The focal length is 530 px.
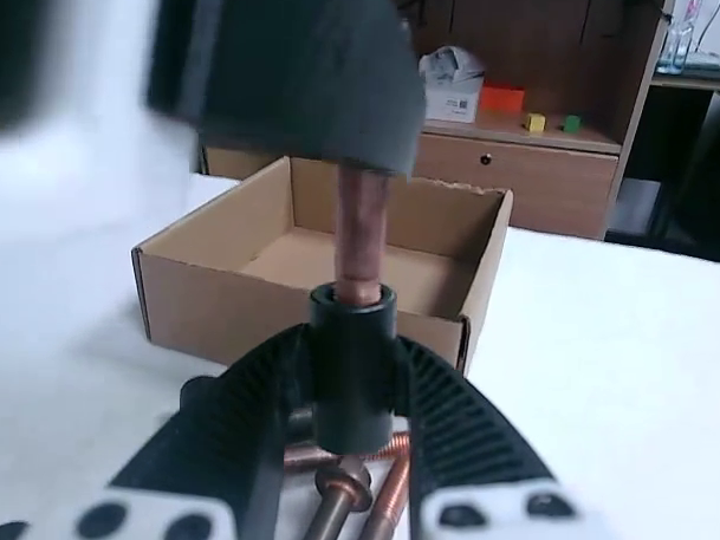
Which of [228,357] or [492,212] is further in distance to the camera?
[492,212]

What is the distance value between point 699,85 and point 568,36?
0.319m

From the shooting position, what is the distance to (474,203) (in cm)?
35.2

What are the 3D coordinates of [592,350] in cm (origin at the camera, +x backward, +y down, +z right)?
(-28.3, 4.3, 12.4)

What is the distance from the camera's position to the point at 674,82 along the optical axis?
1.192 meters

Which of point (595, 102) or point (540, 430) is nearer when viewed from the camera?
point (540, 430)

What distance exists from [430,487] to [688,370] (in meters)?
0.247

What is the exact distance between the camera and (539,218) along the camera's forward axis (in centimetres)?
112.2

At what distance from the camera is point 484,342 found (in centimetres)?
28.5

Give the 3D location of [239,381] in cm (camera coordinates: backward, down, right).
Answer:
(-11.2, 2.3, -2.5)

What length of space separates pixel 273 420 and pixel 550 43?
1304 millimetres

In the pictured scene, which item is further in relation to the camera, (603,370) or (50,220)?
(50,220)

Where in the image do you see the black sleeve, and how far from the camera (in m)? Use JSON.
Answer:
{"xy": [352, 360], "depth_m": 0.121}

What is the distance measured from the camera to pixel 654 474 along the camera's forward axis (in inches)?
8.26

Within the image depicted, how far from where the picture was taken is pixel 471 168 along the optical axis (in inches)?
44.00

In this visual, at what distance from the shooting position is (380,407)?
0.422 feet

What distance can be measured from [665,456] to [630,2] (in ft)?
3.620

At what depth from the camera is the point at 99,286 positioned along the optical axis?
304mm
